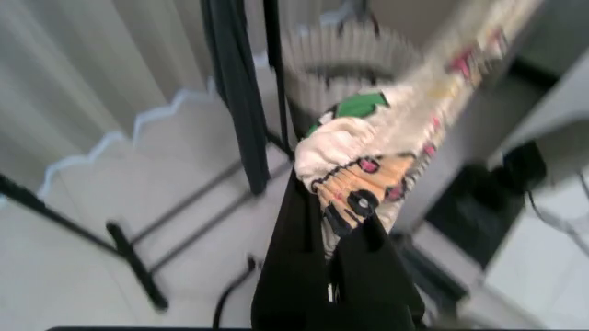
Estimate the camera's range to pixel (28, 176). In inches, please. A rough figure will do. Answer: ~45 in
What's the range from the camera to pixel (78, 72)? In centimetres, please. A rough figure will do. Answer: ~106 cm
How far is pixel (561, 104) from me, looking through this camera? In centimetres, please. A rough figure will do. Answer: ~89 cm
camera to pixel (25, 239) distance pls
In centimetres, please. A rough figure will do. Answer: ~109 cm
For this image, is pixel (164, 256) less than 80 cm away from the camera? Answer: no
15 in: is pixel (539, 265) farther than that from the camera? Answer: yes
